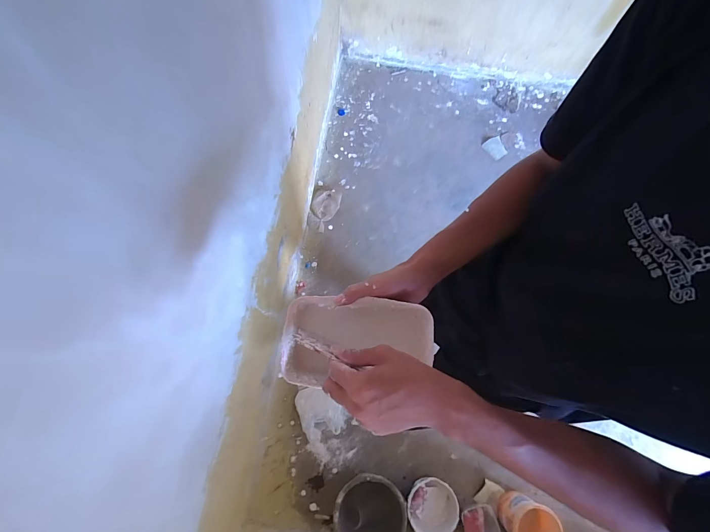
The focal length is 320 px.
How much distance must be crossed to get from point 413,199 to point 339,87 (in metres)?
0.785

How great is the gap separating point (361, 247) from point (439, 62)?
1.167 metres

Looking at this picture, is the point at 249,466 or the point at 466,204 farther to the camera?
the point at 466,204

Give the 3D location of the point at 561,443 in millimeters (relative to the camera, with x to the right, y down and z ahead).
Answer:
(200, 172, 306)

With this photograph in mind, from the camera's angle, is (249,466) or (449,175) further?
(449,175)

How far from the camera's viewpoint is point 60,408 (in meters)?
0.572

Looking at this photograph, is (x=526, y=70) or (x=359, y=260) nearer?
(x=359, y=260)

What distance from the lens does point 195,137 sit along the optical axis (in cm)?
90.1

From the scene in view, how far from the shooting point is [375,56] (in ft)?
5.877

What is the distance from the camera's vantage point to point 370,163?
1.641 m

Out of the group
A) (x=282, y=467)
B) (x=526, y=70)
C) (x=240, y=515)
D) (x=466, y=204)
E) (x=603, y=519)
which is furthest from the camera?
(x=526, y=70)

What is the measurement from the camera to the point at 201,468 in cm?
73.3

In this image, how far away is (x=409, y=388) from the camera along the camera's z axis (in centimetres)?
29.5

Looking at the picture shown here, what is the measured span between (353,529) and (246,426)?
0.519m

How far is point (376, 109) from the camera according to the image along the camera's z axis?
1751mm

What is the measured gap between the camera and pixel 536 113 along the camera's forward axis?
1790 mm

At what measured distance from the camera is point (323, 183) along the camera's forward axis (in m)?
1.600

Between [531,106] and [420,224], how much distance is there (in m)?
1.024

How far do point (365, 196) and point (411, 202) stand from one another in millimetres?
234

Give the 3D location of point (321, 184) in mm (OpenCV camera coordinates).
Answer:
(-167, -410, 1595)

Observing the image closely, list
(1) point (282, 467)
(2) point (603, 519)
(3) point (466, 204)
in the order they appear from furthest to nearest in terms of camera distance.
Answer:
1. (3) point (466, 204)
2. (1) point (282, 467)
3. (2) point (603, 519)

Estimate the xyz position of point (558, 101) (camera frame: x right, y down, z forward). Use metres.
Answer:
(1.172, -0.950, 1.824)

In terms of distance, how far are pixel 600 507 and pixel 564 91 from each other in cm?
218.1
